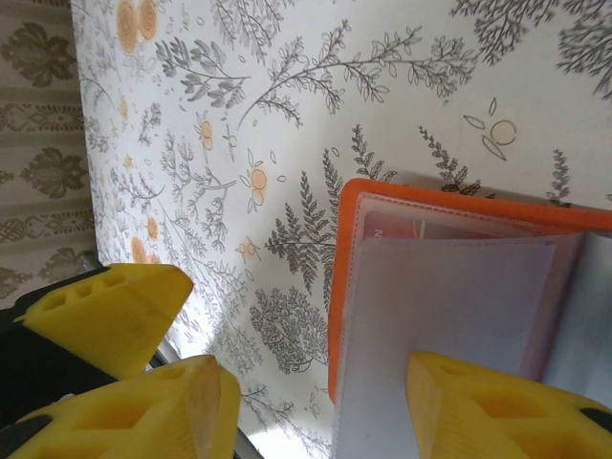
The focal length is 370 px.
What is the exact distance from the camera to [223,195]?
233 millimetres

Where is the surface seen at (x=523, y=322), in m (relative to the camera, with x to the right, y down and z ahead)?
(0.062, 0.027, 0.107)

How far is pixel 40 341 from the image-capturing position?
0.489ft

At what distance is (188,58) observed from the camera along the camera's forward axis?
0.233m

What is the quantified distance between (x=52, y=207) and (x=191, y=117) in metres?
0.373

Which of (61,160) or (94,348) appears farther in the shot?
(61,160)

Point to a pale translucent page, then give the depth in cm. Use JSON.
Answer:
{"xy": [440, 316], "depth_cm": 10.4}

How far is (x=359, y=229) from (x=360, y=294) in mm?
28

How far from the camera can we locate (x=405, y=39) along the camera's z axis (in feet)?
0.422

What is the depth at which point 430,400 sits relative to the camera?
77 millimetres

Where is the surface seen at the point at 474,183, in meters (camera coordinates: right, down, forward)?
(0.054, -0.015, 0.121)

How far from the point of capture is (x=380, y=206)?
0.121 meters

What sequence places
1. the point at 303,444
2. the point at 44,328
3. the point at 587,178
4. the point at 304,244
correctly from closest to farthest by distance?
the point at 587,178
the point at 44,328
the point at 304,244
the point at 303,444

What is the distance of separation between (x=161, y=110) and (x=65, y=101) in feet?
0.938

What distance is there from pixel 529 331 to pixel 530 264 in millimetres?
21

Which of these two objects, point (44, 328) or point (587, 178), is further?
point (44, 328)

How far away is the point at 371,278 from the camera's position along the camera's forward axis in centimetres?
10.5

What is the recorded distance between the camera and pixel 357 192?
0.412 feet
